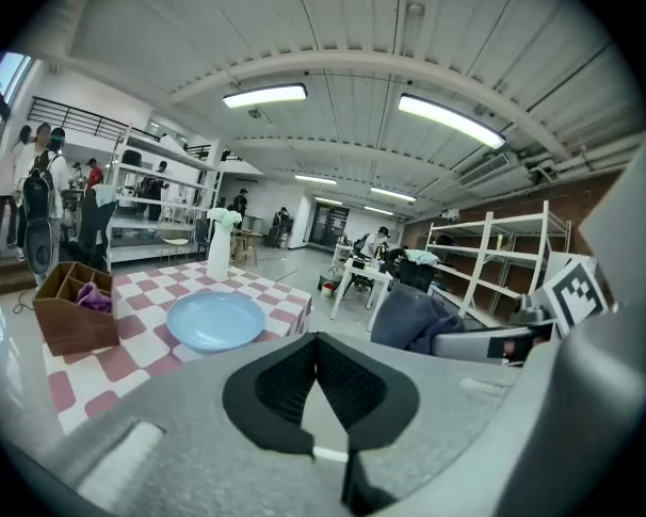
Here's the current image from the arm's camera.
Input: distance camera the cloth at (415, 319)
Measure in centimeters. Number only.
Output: 15.6
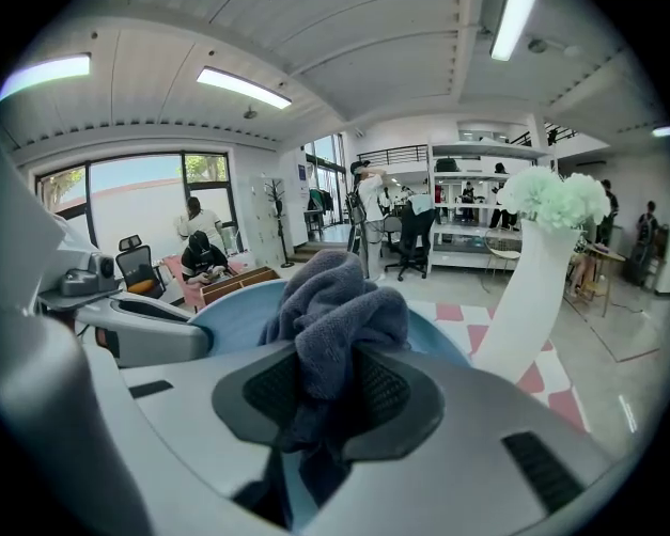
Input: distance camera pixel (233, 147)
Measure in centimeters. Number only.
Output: 236.0
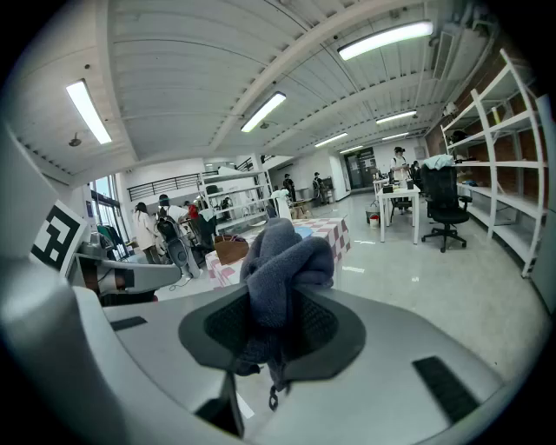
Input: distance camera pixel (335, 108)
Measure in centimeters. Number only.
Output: 240.2
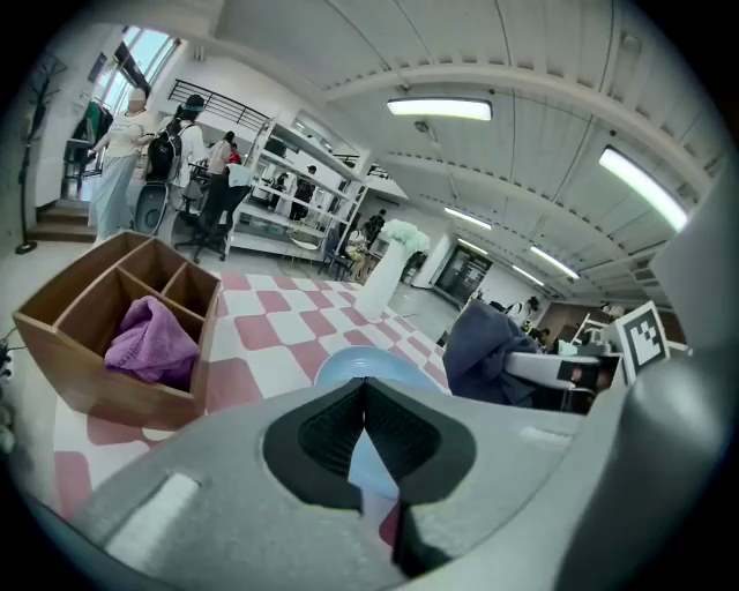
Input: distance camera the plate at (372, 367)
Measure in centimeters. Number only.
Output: 31.2
